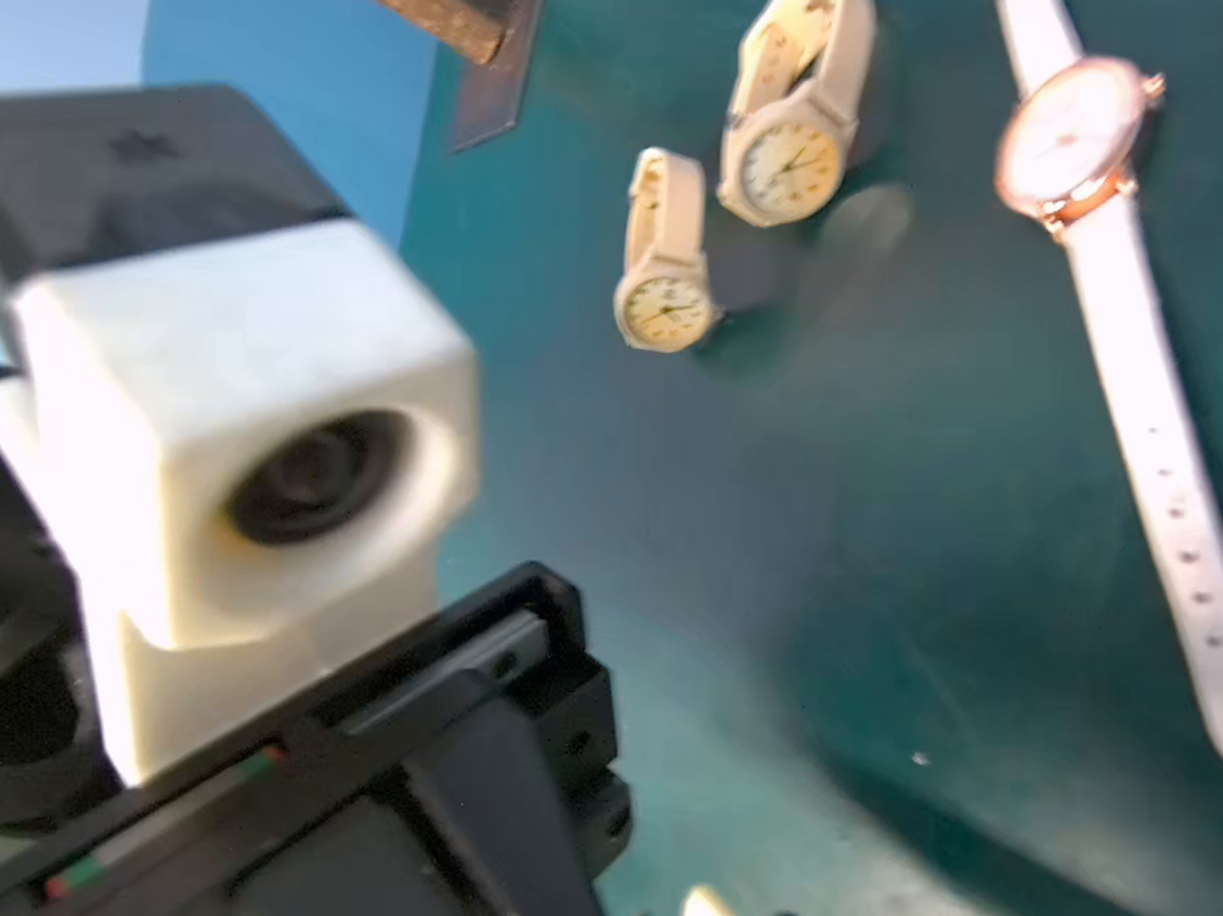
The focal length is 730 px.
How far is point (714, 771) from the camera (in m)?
0.22
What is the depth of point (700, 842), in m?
0.22
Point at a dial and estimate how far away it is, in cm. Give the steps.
Location: (665, 313)
Endpoints: (621, 313), (713, 313)
Span in the image = 713 − 621 = 92 px
Actual span ≈ 3.1 cm
Depth = focal length × actual span / span in the image = 730 × 3.1 / 92 = 24.6 cm
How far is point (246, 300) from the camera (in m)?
0.07
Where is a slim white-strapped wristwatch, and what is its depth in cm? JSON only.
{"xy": [1062, 178], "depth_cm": 15.1}
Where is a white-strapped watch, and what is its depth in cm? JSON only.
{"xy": [788, 136], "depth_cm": 20.3}
